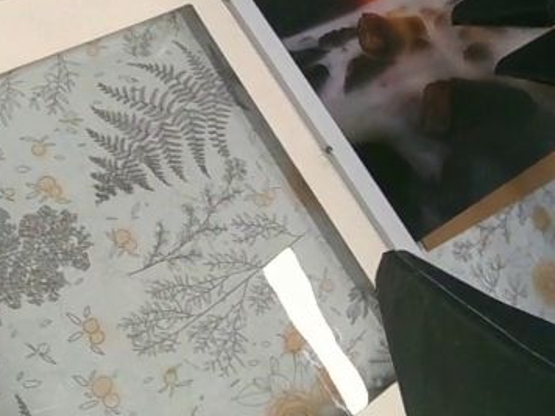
real distance the point at [237, 279] to the point at [211, 98] (centimeters) ... 14
the point at [222, 256] camera range (centimeters) ... 46
farther target (the point at [530, 88], the point at [317, 243]) ... point at [530, 88]
farther one between the point at [456, 376] and the point at [237, 279] ... point at [237, 279]
true distance the point at [456, 376] to the point at [456, 45] (centimeters) ... 55
camera depth of the point at [211, 98] (centimeters) ... 49
Distance (the point at [530, 88], the point at [317, 243]) (centimeters) ... 29
the point at [456, 45] z distance from camera (centimeters) ... 62
